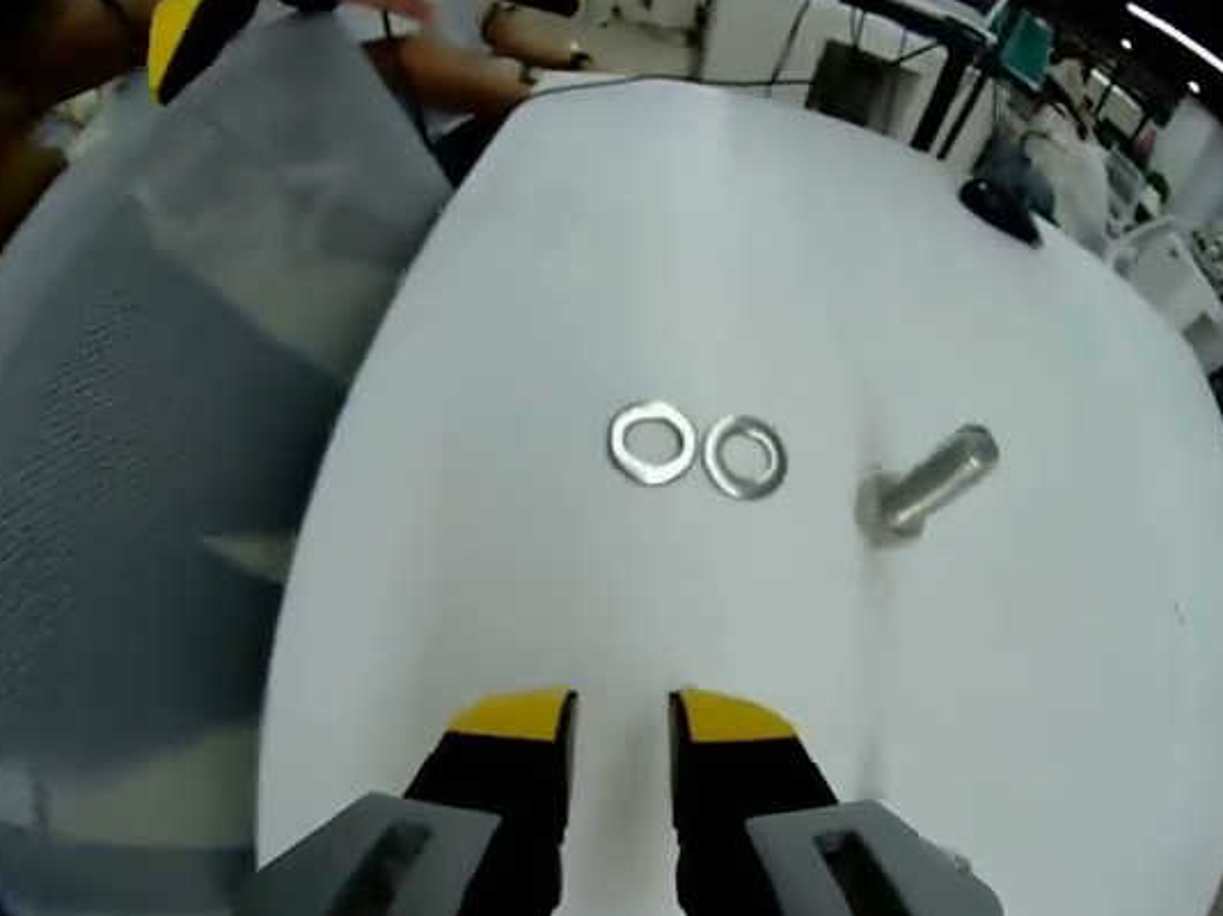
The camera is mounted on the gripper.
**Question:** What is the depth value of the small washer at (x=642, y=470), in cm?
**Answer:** 18.6 centimetres

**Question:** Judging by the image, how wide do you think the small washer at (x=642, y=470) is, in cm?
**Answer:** 3.4 centimetres

